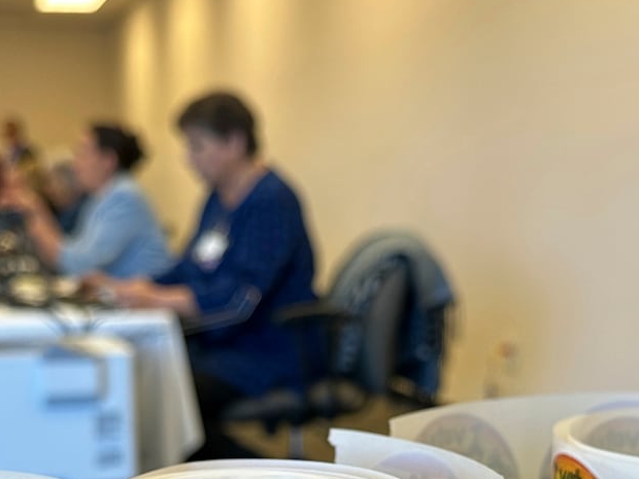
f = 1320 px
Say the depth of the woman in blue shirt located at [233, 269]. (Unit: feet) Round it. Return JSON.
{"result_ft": 15}
